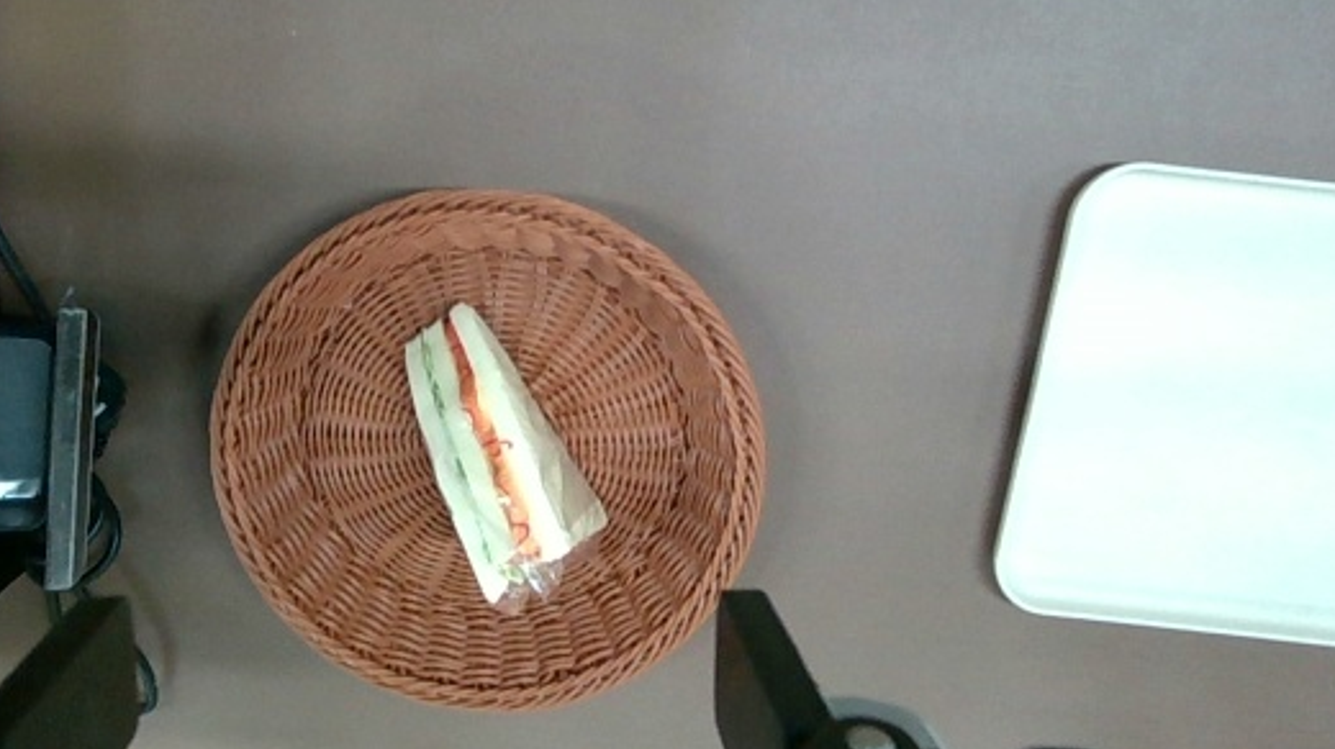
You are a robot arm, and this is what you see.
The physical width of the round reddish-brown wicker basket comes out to 11 inches.
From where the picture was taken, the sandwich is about 19 inches away.
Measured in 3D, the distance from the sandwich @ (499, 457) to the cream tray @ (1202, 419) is 16 inches.
